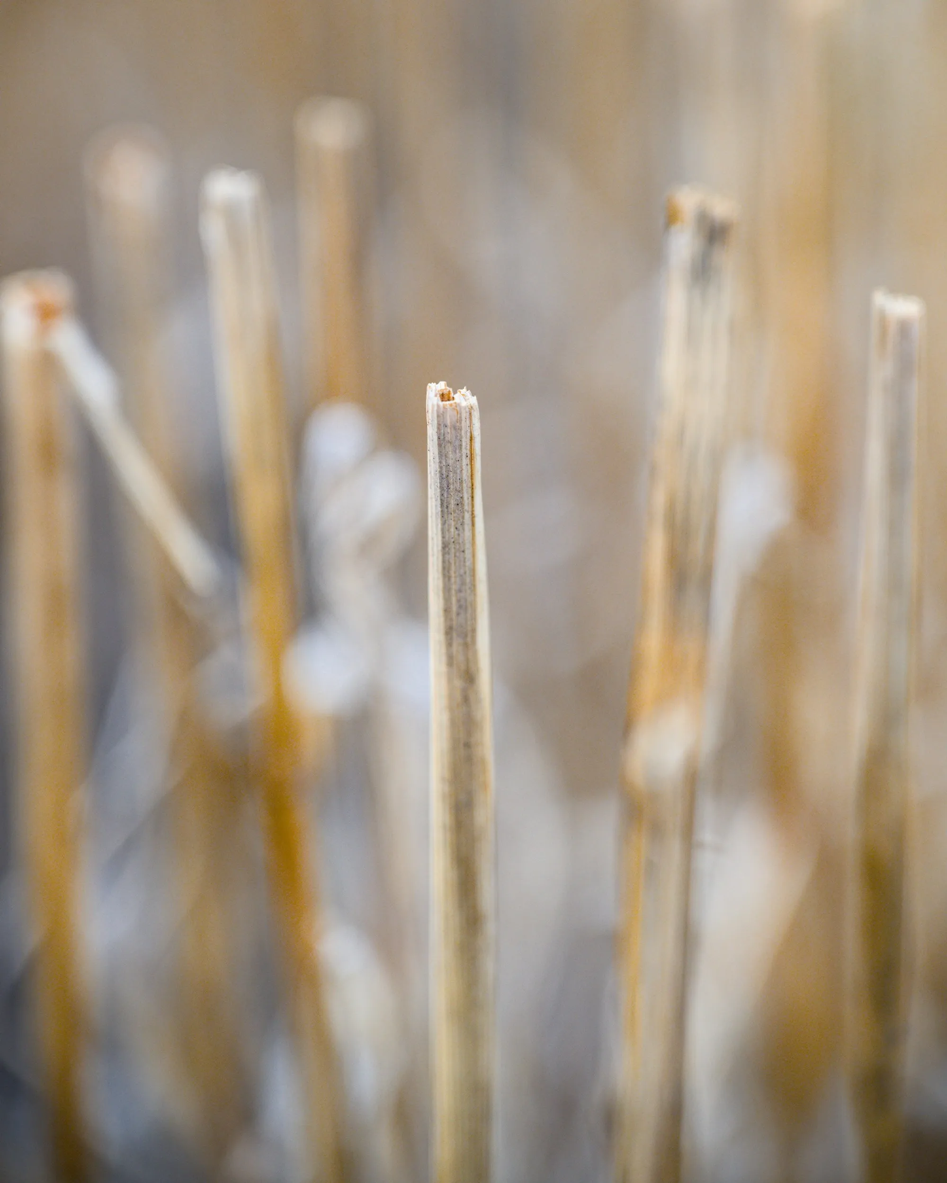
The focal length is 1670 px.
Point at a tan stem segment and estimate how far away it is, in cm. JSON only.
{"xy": [159, 602], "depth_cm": 12.8}
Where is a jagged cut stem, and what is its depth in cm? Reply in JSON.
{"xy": [332, 245], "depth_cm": 11.4}
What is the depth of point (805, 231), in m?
0.121
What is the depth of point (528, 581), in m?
0.171
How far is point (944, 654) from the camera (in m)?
0.147
